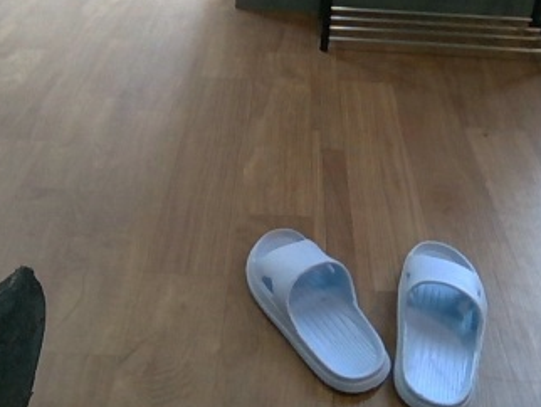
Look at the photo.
viewer distance to the spot at pixel column 415, row 103: 1.2 meters
depth of the spot at pixel column 51, row 71: 1.3 meters
estimated depth of the spot at pixel column 68, row 243: 0.9 meters
the spot at pixel column 46, row 137 depth: 1.1 meters
the spot at pixel column 251, row 44 depth from viewpoint: 1.4 meters
closest between the spot at pixel column 399, row 212 and the spot at pixel column 189, row 7: the spot at pixel column 399, row 212
